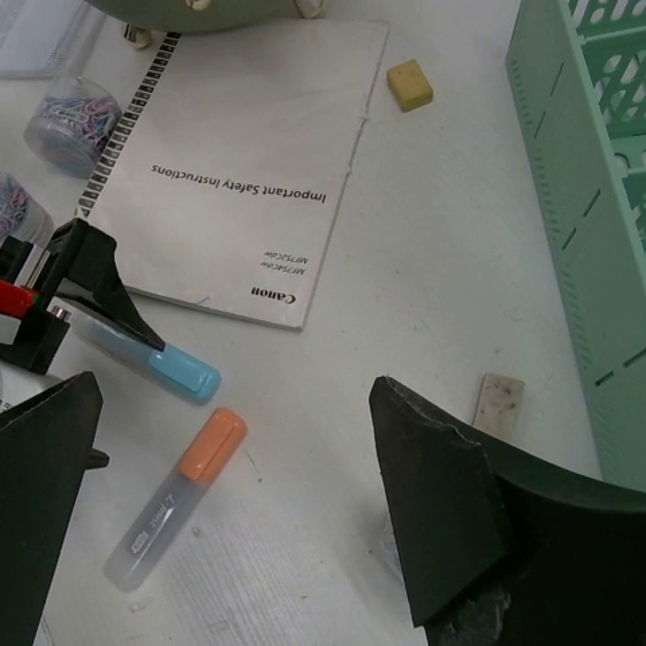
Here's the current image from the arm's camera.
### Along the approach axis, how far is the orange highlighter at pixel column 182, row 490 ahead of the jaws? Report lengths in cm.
4.1 cm.

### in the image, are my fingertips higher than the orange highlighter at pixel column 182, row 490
Yep.

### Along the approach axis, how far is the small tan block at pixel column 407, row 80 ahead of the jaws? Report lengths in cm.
29.1 cm.

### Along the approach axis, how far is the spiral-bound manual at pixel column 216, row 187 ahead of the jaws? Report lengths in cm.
24.0 cm.

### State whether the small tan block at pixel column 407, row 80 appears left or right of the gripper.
Confirmed: right.

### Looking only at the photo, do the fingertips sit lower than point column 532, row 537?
Nope.

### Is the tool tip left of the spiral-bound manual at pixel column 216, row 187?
nope

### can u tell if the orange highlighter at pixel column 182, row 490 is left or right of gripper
Left for the orange highlighter at pixel column 182, row 490.

